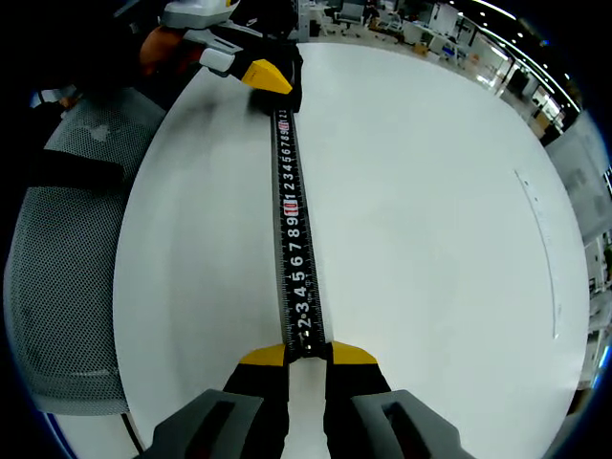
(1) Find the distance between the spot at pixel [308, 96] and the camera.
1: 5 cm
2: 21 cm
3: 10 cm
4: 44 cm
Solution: 2
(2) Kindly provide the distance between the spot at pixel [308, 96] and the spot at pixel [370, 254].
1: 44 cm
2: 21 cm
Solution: 2
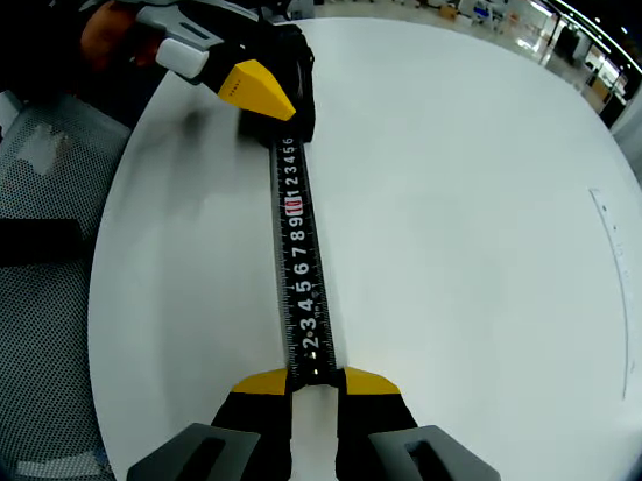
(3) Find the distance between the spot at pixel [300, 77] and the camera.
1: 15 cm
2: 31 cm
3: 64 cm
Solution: 1
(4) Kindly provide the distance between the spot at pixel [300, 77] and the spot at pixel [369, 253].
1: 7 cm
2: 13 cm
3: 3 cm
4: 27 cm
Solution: 2
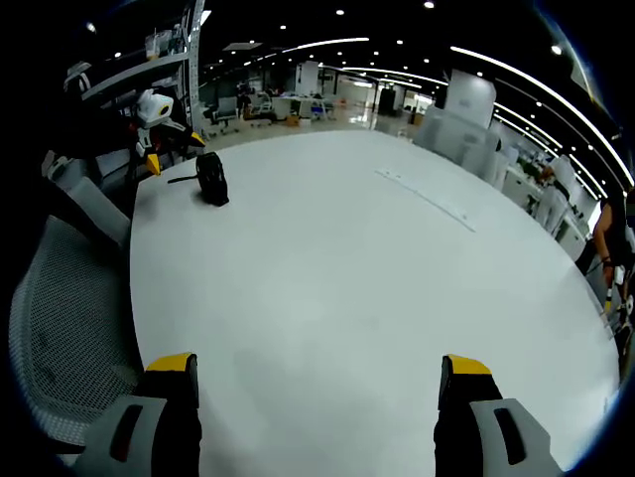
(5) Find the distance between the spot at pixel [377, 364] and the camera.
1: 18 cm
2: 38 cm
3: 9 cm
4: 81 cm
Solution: 1
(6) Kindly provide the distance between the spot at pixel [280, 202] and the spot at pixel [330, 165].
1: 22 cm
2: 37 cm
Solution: 1
